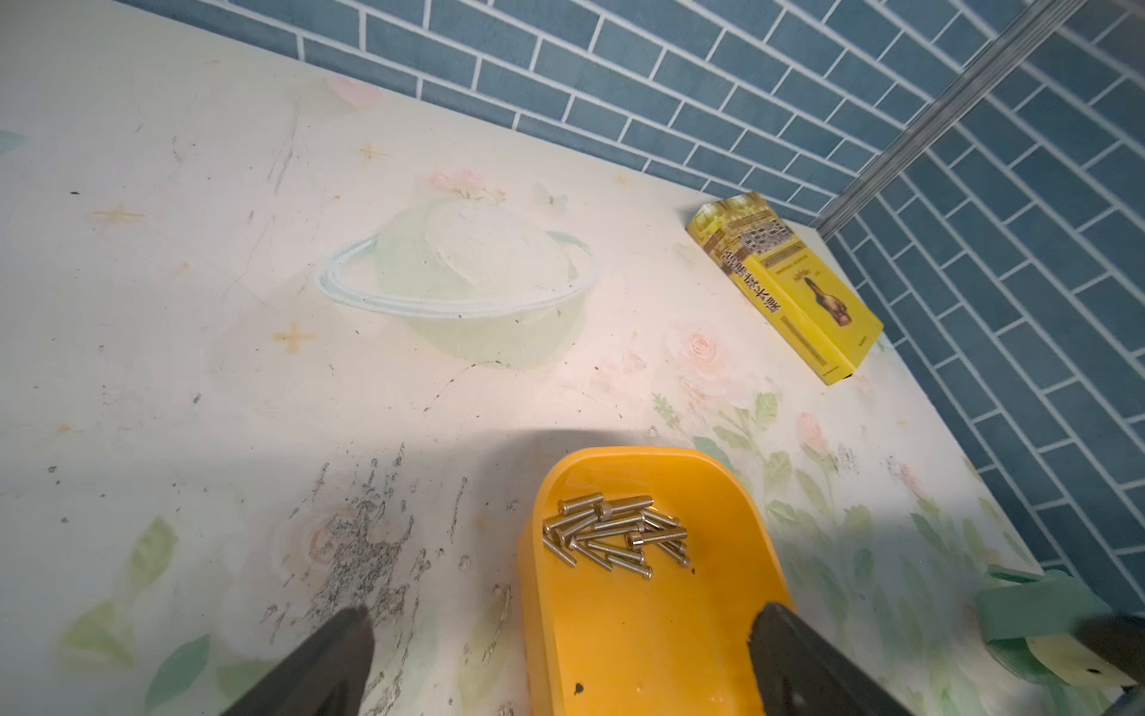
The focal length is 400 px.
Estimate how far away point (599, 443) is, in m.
0.326
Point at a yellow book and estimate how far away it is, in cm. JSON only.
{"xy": [788, 284], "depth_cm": 51.3}
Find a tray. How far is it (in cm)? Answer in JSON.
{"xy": [651, 633], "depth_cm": 26.6}
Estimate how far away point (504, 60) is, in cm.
48.5
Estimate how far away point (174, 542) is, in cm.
20.0
